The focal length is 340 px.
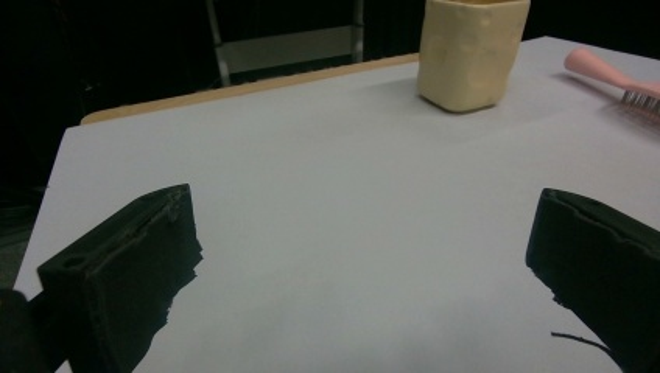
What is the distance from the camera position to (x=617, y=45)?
1.088 m

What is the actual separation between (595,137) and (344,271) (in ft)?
0.986

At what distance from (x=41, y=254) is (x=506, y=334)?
0.960 ft

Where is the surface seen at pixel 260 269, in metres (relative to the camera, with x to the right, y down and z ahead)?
(-0.043, 0.051, 0.211)

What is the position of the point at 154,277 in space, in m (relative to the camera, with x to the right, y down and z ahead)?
(-0.037, 0.019, 0.072)

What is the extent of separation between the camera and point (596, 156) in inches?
12.01

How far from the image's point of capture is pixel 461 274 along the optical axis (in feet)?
0.669

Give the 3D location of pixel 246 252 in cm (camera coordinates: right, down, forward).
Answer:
(-5.5, 4.3, 22.2)

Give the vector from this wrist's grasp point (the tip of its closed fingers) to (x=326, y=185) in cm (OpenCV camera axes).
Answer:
(-1.3, -0.9, 16.6)

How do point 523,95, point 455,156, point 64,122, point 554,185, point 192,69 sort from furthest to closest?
point 192,69
point 64,122
point 523,95
point 455,156
point 554,185

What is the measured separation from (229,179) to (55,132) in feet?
4.305

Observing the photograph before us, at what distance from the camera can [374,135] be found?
347mm

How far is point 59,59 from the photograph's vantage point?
111.5 centimetres

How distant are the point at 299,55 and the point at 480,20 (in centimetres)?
164.3

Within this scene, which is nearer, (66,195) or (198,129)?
(66,195)

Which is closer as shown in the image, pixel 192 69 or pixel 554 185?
pixel 554 185

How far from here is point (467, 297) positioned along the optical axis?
19.1 centimetres

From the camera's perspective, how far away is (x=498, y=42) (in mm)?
338

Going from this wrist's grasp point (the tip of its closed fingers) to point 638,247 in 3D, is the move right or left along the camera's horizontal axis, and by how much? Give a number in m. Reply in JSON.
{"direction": "right", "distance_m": 0.048}

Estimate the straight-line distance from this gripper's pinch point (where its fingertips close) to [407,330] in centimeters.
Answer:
9.6

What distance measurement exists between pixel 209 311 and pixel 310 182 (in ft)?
0.428

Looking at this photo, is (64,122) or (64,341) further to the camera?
(64,122)

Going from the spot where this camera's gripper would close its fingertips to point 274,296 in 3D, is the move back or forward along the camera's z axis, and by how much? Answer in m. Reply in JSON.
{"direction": "forward", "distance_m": 0.081}

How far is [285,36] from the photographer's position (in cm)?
174.2

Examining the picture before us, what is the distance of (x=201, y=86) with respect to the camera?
1.674 metres

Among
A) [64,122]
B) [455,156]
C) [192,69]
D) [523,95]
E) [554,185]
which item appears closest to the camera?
[554,185]

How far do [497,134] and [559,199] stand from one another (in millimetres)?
291
